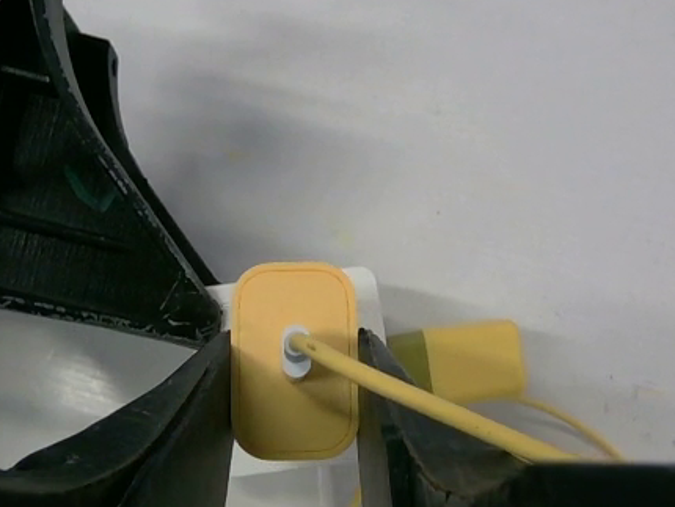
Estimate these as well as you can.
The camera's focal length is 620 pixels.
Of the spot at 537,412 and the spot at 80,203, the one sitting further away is the spot at 537,412.
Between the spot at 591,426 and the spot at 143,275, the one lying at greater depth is the spot at 591,426.
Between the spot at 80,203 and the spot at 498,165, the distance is 198 millimeters.
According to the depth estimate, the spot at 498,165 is 298 millimeters from the camera.
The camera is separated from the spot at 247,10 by 343 millimeters.
